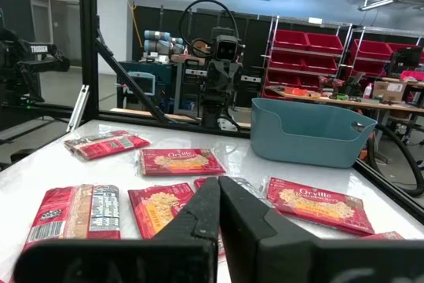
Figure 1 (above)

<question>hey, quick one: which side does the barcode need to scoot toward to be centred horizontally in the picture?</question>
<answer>Right.</answer>
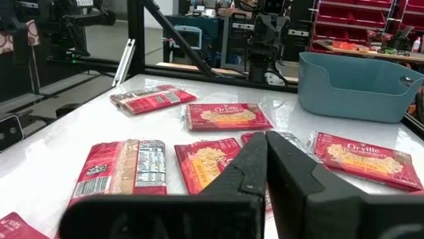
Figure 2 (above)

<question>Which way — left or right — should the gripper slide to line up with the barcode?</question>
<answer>Left.</answer>
